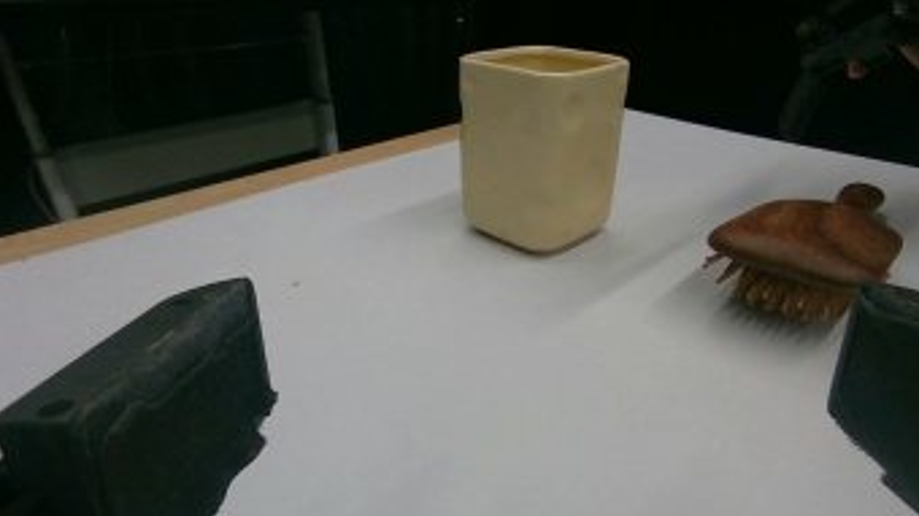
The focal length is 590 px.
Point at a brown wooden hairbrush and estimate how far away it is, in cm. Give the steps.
Location: (809, 249)
Opposite edges: (718, 279), (900, 239)
Size in the image = sqrt((900 - 718)^2 + (279 - 239)^2) = 186 px
Physical size: about 9.9 cm
Depth = focal length * physical size / size in the image = 590 * 9.9 / 186 = 31.4 cm
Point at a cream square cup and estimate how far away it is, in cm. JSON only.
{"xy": [541, 93], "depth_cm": 31.4}
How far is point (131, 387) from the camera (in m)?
0.07
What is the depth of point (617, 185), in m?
0.49
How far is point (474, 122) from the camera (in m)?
0.35
